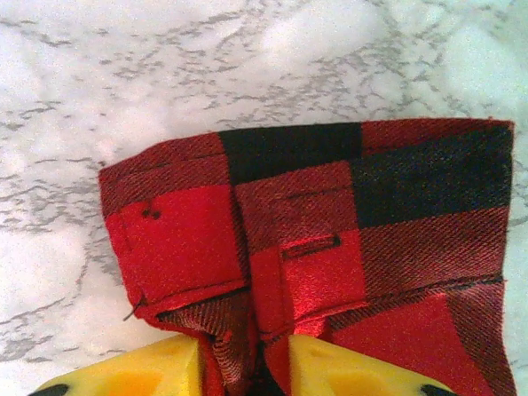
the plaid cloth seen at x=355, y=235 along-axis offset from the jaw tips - 8 mm
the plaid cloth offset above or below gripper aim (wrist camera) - up 31 mm
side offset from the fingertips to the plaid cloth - right 27 mm
